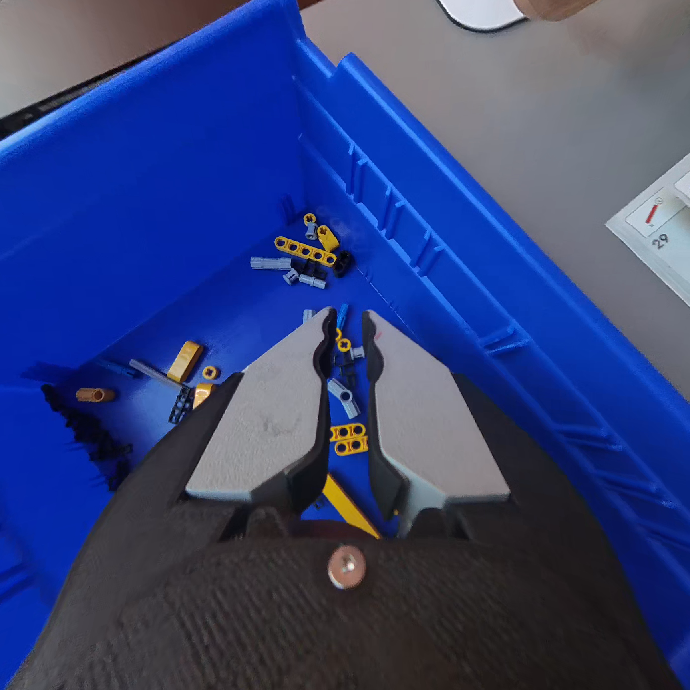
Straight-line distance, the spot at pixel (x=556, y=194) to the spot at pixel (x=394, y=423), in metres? I'd say 0.219 m.
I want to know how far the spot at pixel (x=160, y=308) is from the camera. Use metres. Maybe 0.192 m.
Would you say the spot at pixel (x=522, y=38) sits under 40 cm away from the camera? yep
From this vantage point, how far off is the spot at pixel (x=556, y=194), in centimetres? Maybe 21.0 cm.
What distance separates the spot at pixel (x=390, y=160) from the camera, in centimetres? It's 11.5 cm away.
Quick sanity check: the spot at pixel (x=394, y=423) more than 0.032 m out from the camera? yep
